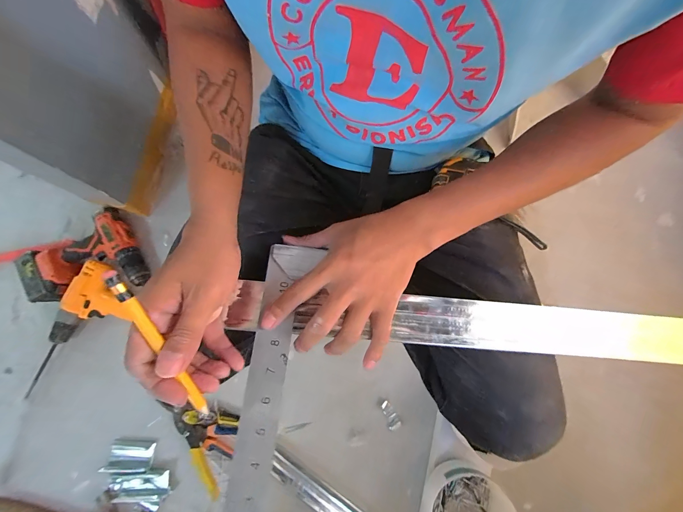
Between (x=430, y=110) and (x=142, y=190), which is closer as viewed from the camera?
(x=430, y=110)

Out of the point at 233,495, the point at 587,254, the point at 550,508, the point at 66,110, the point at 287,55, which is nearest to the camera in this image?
the point at 233,495

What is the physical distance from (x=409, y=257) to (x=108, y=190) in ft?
1.980

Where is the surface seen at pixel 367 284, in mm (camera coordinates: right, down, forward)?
(24, 27, 266)

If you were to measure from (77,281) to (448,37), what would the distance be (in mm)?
780

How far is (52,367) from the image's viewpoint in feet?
2.015

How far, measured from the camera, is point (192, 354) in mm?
219

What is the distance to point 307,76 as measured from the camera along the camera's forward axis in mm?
297

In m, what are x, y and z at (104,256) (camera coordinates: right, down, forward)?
(-0.534, 0.000, 0.645)

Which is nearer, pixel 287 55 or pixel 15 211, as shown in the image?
pixel 287 55

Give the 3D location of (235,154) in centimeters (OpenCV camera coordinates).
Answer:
(-11.0, -10.6, 29.9)

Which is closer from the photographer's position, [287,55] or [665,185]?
[287,55]

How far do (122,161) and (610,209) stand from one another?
3.737 ft

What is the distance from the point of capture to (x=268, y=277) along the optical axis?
0.993ft

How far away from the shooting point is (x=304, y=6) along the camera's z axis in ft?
0.722

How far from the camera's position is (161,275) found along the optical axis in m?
0.222

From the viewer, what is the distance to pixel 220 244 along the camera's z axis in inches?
9.63

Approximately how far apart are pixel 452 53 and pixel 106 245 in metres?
0.737

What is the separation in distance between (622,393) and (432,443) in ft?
1.482

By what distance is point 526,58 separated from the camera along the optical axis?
0.640 feet

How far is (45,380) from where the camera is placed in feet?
1.980

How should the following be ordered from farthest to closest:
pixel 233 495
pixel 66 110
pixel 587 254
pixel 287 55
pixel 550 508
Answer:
pixel 587 254 > pixel 550 508 > pixel 66 110 > pixel 287 55 > pixel 233 495

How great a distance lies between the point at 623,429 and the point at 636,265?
36.9 cm
